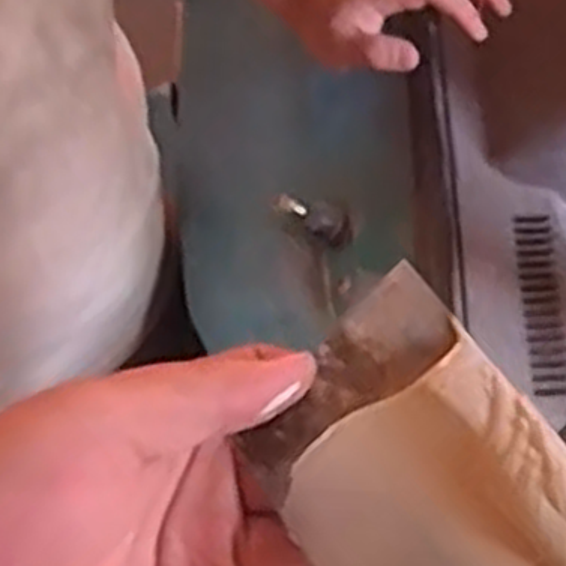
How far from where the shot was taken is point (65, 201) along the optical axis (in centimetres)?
66.6

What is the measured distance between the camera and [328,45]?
755mm

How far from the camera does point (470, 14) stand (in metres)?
0.708

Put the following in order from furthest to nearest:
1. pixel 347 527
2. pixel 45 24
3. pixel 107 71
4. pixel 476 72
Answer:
pixel 476 72 > pixel 107 71 > pixel 45 24 > pixel 347 527

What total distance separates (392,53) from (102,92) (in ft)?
0.629

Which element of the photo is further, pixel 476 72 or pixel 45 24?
pixel 476 72

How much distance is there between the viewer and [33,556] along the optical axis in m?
0.272

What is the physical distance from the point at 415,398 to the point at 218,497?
0.061 m

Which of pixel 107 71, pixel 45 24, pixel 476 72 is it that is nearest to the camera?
pixel 45 24

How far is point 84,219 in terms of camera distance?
696mm

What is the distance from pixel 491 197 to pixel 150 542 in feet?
1.436

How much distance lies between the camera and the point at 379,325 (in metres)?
0.339

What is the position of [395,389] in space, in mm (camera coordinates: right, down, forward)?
(33, 31, 322)

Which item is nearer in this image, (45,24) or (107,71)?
(45,24)

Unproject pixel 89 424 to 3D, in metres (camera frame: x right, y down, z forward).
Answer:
(-0.047, 0.034, 0.284)

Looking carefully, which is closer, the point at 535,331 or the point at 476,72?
the point at 535,331

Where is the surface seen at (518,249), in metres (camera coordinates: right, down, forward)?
(0.146, -0.020, 0.674)

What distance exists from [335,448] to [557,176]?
0.424m

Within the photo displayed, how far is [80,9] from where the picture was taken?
2.084 ft

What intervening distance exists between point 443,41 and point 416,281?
455 mm

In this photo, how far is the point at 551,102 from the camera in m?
0.705

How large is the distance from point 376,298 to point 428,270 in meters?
0.348

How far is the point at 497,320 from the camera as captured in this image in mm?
650
